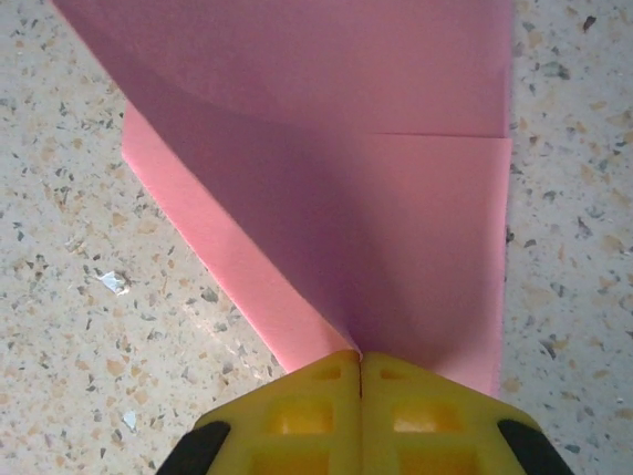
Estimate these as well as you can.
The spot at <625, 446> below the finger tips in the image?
yes

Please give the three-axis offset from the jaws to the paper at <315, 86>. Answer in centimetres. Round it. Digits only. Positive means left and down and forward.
+1, -5, +4

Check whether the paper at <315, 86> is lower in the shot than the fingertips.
no

